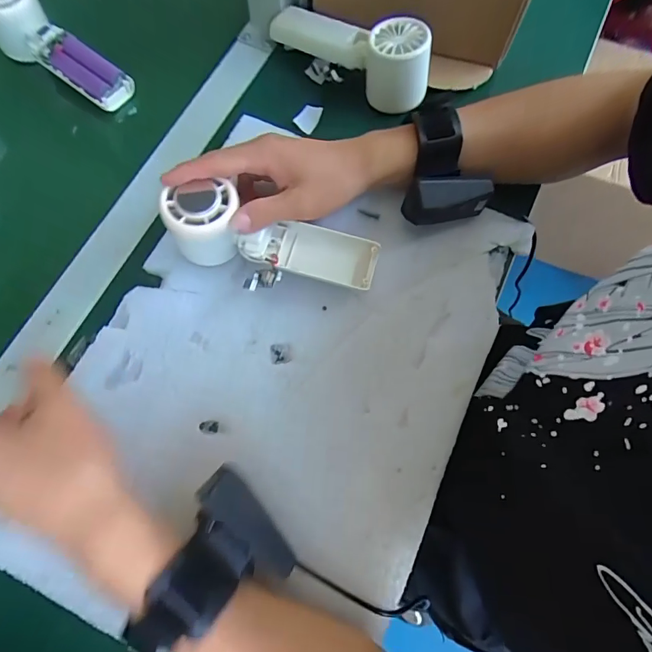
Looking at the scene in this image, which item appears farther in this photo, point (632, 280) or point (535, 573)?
point (632, 280)

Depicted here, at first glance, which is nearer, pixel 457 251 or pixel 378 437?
pixel 378 437

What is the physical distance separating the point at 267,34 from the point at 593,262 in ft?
1.89

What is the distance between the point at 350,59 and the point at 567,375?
333mm

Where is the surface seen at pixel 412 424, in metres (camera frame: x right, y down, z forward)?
(0.062, 0.074, 0.297)

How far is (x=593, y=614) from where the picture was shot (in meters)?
0.20

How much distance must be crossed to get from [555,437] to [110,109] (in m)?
0.47

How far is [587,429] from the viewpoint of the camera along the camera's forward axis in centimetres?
24.5

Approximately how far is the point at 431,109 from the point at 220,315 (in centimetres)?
22.7

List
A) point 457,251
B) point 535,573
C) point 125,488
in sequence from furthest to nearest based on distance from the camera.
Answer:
point 457,251 → point 535,573 → point 125,488

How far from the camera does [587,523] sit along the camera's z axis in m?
0.22

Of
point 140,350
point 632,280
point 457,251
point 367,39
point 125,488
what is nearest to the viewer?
point 125,488

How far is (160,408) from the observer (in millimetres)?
299

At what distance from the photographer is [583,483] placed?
22.4cm

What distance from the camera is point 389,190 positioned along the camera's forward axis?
0.35 m

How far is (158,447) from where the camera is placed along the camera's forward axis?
292 mm

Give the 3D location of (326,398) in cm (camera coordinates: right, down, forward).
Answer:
(-0.1, 5.5, 30.2)

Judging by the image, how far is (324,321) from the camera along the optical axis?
32.4 centimetres

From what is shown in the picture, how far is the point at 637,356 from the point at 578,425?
5.3cm

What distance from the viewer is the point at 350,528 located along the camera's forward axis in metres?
0.28

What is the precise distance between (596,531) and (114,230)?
0.42 metres

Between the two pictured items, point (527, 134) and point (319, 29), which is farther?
point (319, 29)

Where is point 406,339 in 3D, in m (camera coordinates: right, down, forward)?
(0.060, 0.012, 0.314)
